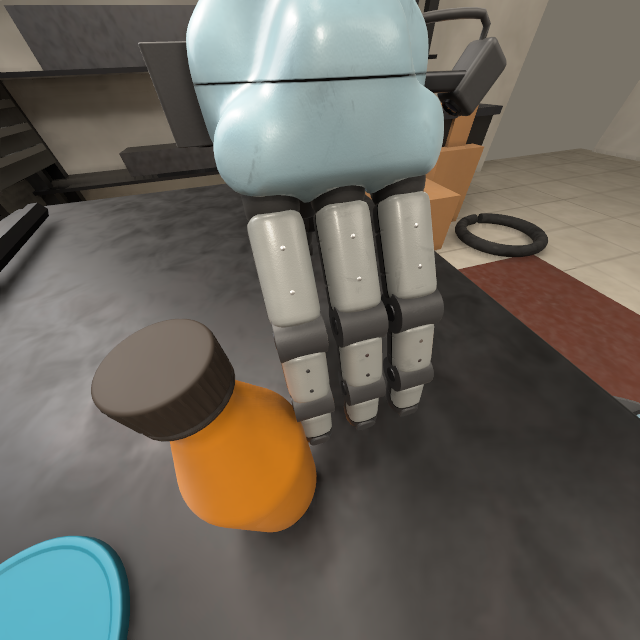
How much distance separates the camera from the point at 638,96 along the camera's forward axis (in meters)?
3.31

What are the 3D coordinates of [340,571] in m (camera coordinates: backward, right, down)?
(-0.160, 0.014, 0.171)

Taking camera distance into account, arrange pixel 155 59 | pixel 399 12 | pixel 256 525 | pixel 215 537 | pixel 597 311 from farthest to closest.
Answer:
pixel 597 311, pixel 215 537, pixel 256 525, pixel 155 59, pixel 399 12

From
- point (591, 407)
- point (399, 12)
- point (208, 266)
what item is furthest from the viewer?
point (208, 266)

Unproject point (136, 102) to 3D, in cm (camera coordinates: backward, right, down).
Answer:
(-202.2, -157.5, -186.7)

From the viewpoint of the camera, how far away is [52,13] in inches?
58.11

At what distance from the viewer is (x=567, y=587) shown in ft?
0.50

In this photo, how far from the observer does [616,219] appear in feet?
7.29

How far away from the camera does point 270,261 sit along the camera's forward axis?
9.6 centimetres

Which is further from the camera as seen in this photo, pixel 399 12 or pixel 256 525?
pixel 256 525

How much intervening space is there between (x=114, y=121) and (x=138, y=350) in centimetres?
317.5

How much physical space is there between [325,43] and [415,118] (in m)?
0.04

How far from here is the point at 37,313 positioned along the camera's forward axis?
0.35 meters

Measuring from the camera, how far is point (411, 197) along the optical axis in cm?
10.3

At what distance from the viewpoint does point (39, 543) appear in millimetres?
167

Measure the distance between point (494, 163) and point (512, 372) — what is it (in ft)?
15.84

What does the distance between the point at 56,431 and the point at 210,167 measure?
8.494 feet

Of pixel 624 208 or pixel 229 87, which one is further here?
pixel 624 208

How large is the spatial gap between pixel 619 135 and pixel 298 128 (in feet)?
20.75

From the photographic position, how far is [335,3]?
6.1cm

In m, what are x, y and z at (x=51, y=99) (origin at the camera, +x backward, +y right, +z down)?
(-1.886, -2.151, -1.767)

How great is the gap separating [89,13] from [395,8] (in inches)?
110.52

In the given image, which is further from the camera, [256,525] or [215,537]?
[215,537]
